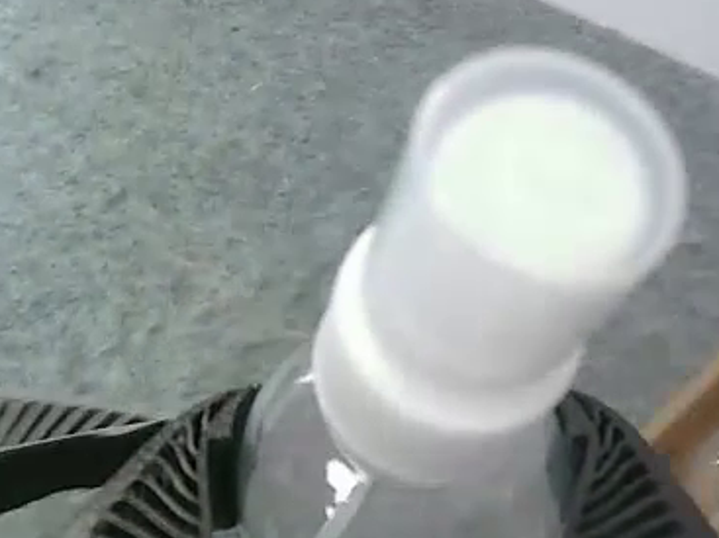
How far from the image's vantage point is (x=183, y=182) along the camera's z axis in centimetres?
45.9

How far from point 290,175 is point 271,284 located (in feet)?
0.234

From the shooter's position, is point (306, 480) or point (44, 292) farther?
point (44, 292)

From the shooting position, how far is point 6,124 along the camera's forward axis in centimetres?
48.2

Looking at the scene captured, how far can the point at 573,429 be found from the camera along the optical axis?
4.37 inches

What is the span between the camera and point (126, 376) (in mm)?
388

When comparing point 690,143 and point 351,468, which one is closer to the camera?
point 351,468

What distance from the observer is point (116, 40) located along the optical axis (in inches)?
20.67

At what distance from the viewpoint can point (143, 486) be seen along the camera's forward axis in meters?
0.108

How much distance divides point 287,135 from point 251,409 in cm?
37.2

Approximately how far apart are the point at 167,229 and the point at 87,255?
0.125 feet

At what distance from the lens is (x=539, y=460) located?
10.8 centimetres

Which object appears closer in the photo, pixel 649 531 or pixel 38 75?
pixel 649 531

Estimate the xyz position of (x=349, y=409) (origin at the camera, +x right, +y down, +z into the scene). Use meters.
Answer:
(-0.001, 0.016, 0.098)

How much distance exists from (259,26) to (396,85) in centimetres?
9.8

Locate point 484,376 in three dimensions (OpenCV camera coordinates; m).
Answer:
(0.012, 0.010, 0.084)

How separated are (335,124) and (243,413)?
0.378 metres

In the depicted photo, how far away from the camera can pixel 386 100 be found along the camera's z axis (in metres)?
0.496

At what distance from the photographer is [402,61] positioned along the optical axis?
515mm

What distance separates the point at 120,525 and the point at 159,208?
35.9 centimetres

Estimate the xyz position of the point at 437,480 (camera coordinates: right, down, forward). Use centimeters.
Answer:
(0.9, 2.4, 10.2)
